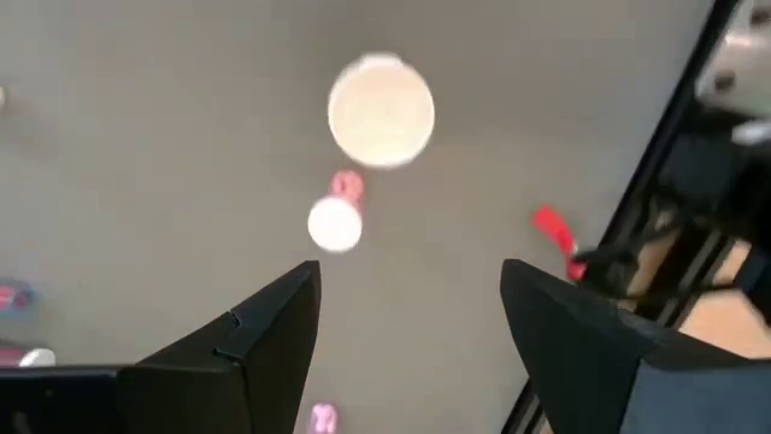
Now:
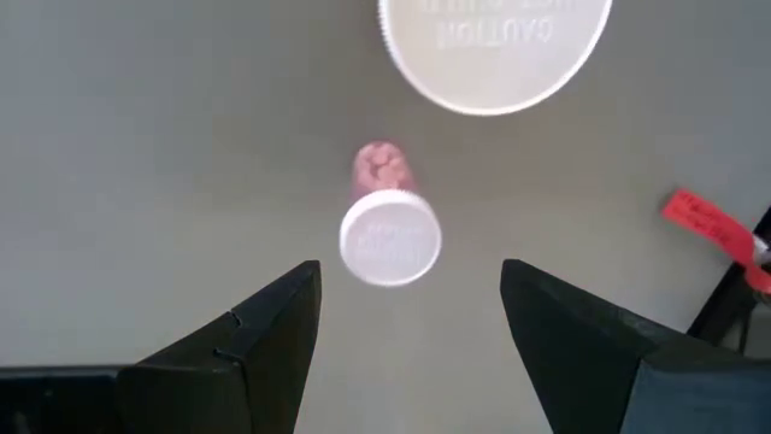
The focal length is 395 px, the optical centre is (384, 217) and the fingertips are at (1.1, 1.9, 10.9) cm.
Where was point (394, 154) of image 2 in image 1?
[356, 179]
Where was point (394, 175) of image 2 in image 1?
[354, 191]
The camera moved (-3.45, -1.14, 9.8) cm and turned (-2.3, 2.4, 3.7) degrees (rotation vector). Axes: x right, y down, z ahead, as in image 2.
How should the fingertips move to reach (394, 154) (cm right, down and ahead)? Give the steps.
Same point in image 1: (356, 179)
Lens distortion: small
Corrected for the turn = (356, 179) rotated by (2.3, -2.4, -3.7) degrees = (336, 165)
Shift in x = 336 - 394 = -58 px
Pixels from centre = 336 - 384 = -48 px
Depth = (focal length · move right - pixels from centre · move ahead) / shift = (395 · (-3.45) - (-48) · 9.8) / (-58) = (-1362.75 - (-470.4)) / (-58) = -892.35 / (-58) = 15.4 cm
Right of the camera = (x - centre x) · depth / focal length = (394 - 384) · 15.4 / 395 = 0.4 cm
Down from the camera = (y - centre y) · depth / focal length = (154 - 217) · 15.4 / 395 = -2.5 cm
Offset = (right, down, depth) - fingertips = (0.4, -2.5, 15.4) - (1.1, 1.9, 10.9) = (-0.7, -4.4, 4.5) cm
Between the fingers? no
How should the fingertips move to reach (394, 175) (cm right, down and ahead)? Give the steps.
Same point in image 1: (354, 191)
Lens distortion: small
Corrected for the turn = (354, 191) rotated by (2.3, -2.4, -3.7) degrees = (335, 177)
Shift in x = 335 - 394 = -59 px
Pixels from centre = 335 - 384 = -49 px
Depth = (focal length · move right - pixels from centre · move ahead) / shift = (395 · (-3.45) - (-49) · 9.8) / (-59) = (-1362.75 - (-480.2)) / (-59) = -882.55 / (-59) = 15.0 cm
Right of the camera = (x - centre x) · depth / focal length = (394 - 384) · 15.0 / 395 = 0.4 cm
Down from the camera = (y - centre y) · depth / focal length = (175 - 217) · 15.0 / 395 = -1.6 cm
Offset = (right, down, depth) - fingertips = (0.4, -1.6, 15.0) - (1.1, 1.9, 10.9) = (-0.7, -3.5, 4.1) cm
Between the fingers? no
